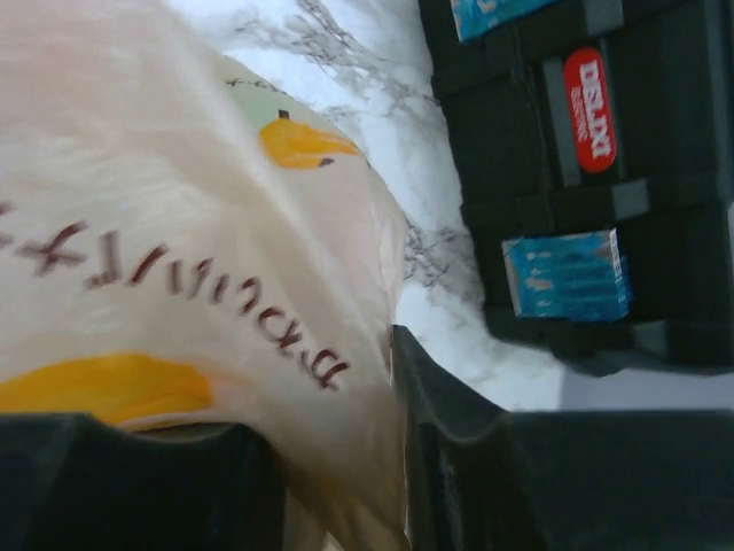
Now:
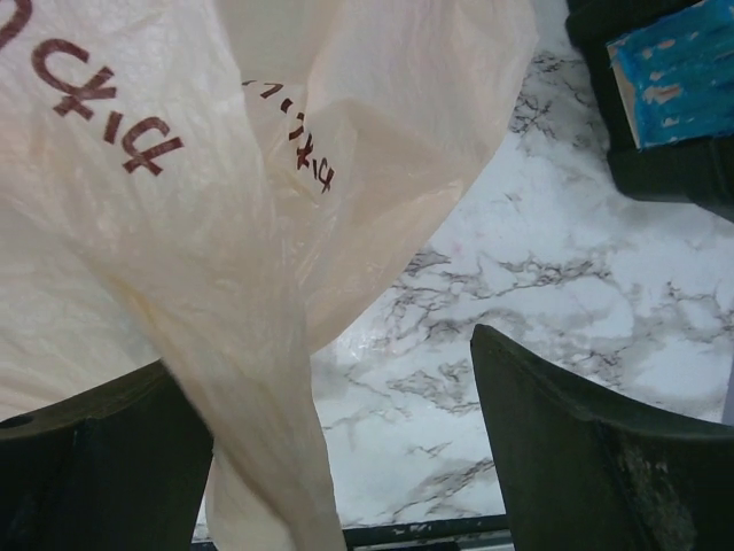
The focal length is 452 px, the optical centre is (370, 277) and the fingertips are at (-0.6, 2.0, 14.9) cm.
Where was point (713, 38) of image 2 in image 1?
[574, 260]
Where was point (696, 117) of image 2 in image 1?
[561, 305]
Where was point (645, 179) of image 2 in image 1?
[514, 332]
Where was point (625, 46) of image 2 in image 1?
[516, 246]
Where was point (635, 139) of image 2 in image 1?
[515, 308]
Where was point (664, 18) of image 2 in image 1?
[546, 238]
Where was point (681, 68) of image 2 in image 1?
[554, 272]
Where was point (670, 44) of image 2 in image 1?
[548, 255]
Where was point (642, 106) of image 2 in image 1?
[524, 288]
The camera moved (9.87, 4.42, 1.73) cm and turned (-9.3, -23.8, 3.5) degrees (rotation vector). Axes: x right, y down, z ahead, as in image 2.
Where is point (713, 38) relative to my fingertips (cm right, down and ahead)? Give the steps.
Same point in image 1: (574, 260)
Lens distortion: small
Corrected for the turn = (574, 260) rotated by (9.3, 23.8, -3.5) degrees = (880, 139)
Parallax in x = 880 - 713 = 167 px
Pixels from centre = 880 - 370 = 510 px
Depth = (focal length * move right - pixels from centre * move ahead) / parallax = (452 * 9.87 - 510 * 1.73) / 167 = (4461.24 - 882.3) / 167 = 3578.94 / 167 = 21.4 cm
Right of the camera ≈ 16.5 cm
Down from the camera ≈ -11.5 cm
Offset = (right, down, depth) - fingertips = (16.5, -11.5, 21.4) - (-0.6, 2.0, 14.9) = (17.1, -13.5, 6.5) cm
Between the fingers? no
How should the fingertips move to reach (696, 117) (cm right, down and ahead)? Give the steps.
Same point in image 1: (561, 305)
Lens distortion: small
Corrected for the turn = (561, 305) rotated by (9.3, 23.8, -3.5) degrees = (852, 204)
Parallax in x = 852 - 696 = 156 px
Pixels from centre = 852 - 370 = 482 px
Depth = (focal length * move right - pixels from centre * move ahead) / parallax = (452 * 9.87 - 482 * 1.73) / 156 = (4461.24 - 833.86) / 156 = 3627.38 / 156 = 23.3 cm
Right of the camera ≈ 17.1 cm
Down from the camera ≈ -8.4 cm
Offset = (right, down, depth) - fingertips = (17.1, -8.4, 23.3) - (-0.6, 2.0, 14.9) = (17.7, -10.4, 8.4) cm
Between the fingers? no
